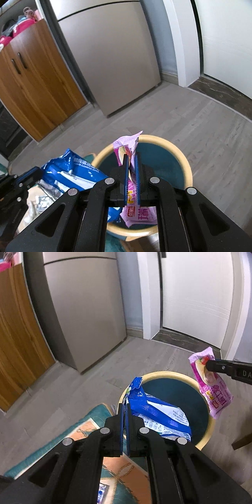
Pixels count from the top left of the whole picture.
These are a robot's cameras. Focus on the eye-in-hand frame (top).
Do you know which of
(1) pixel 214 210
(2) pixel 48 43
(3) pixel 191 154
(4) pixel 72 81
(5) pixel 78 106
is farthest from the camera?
(5) pixel 78 106

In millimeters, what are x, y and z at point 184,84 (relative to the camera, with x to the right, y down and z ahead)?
(474, -347, 856)

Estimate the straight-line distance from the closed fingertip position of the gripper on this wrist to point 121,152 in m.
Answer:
0.02

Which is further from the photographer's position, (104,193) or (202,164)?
(202,164)

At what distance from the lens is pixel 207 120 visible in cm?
58.7

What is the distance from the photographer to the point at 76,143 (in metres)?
0.81

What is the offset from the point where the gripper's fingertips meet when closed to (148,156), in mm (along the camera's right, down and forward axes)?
(61, 55, 225)

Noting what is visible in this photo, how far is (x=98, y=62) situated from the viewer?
62.5 centimetres

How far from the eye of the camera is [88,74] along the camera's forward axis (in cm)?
63.8

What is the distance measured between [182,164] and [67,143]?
2.775 ft

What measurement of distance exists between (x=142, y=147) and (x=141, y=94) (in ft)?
2.15

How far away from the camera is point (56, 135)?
3.111 feet

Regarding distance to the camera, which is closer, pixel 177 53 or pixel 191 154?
pixel 191 154

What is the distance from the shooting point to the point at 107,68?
0.67 meters

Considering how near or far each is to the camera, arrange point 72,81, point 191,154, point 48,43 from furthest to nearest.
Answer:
1. point 72,81
2. point 48,43
3. point 191,154

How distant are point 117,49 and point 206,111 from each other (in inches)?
27.02

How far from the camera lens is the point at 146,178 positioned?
3.19 inches

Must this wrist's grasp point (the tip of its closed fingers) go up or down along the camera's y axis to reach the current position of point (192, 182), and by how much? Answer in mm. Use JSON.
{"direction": "down", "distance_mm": 76}

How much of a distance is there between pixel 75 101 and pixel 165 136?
74.4 cm

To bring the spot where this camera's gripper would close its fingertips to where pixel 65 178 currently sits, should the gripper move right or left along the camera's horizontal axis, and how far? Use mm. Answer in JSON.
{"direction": "left", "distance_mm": 103}

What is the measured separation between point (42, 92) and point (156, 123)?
84.9cm

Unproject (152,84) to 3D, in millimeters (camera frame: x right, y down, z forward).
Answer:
(210, -338, 920)

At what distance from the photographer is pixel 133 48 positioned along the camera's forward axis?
682mm

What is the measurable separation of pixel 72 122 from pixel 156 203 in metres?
1.05

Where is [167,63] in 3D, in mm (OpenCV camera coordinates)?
(337, -527, 853)

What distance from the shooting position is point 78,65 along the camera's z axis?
0.58m

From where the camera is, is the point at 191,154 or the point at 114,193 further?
the point at 191,154
